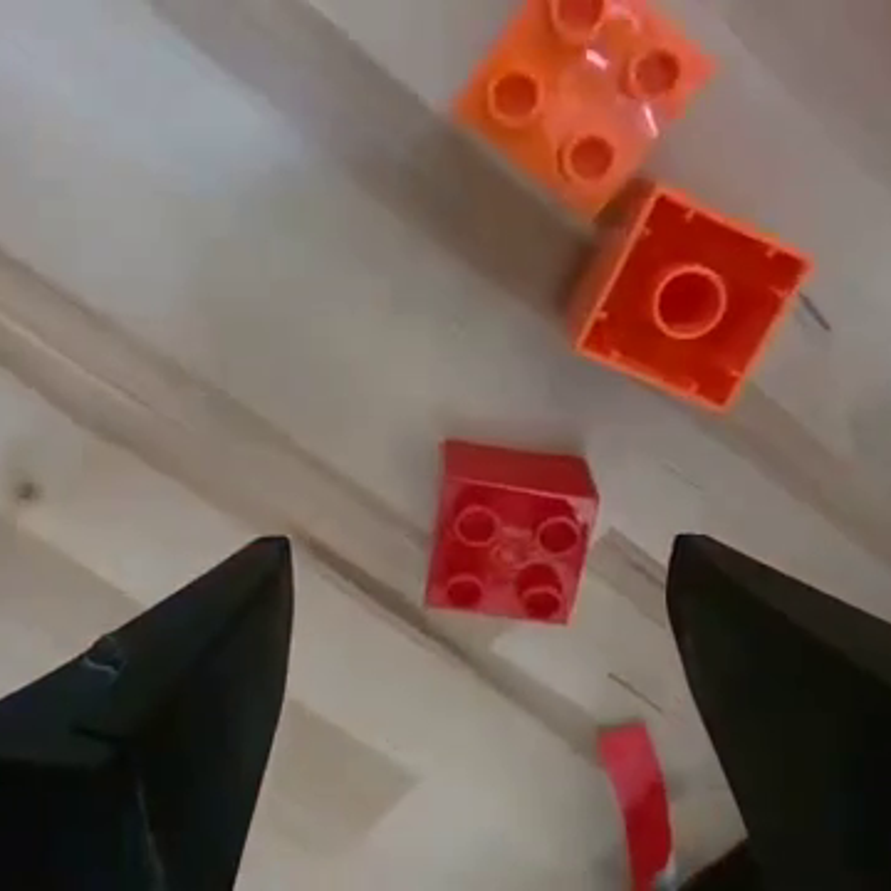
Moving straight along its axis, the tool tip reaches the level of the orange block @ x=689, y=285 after 0.048m.
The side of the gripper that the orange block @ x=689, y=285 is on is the right.
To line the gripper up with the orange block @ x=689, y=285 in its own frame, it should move 0.036m right and 0.031m up.
